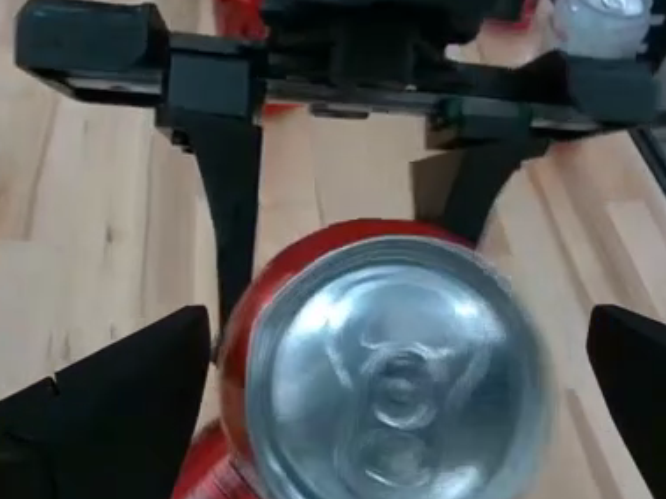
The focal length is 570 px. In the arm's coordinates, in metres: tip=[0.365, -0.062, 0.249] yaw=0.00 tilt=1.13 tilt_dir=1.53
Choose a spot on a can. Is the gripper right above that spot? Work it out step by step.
Can: pixel (387, 399)
Going straight down, the gripper lands at: (400, 330)
Gap right in the picture ≈ -0.004 m
Gap up in the picture ≈ -0.015 m
Picture right, in the arm's axes = (cos(yaw), sin(yaw)) = (cos(0.00), sin(0.00)) = (1.000, 0.000)
Picture up, in the arm's axes = (-sin(yaw), cos(yaw)) = (0.000, 1.000)
Move = gap right × picture right + gap up × picture up = -0.004 × (1.000, 0.000) + (-0.015) × (0.000, 1.000) = (-0.004, -0.015) m
New position = tip + move = (0.365, -0.062) + (-0.004, -0.015) = (0.361, -0.077) m
Length of the move = √((-0.004)² + (-0.015)²) = 0.016 m
Lined up (within 0.02 m)? 0.016 < 0.02, so yes
